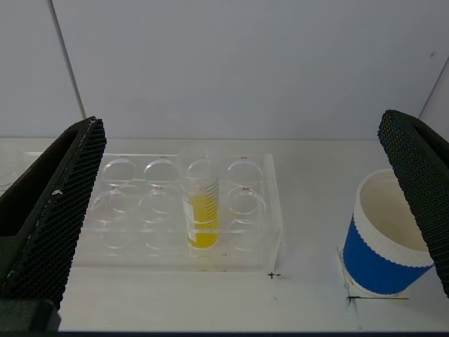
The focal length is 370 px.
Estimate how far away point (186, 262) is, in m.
0.332
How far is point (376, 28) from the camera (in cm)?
35.7
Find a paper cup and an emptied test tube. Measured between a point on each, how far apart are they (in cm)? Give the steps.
Paper cup: pixel (386, 256), depth ≈ 26.1 cm
Emptied test tube: pixel (204, 169), depth ≈ 27.0 cm
Offset across the image ≈ 14.5 cm
Depth offset = 27.0 - 26.1 = 0.9 cm
Total distance = √(offset across the image² + depth offset²) = √(14.5² + 0.9²) = 14.5 cm
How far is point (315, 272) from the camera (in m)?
0.327
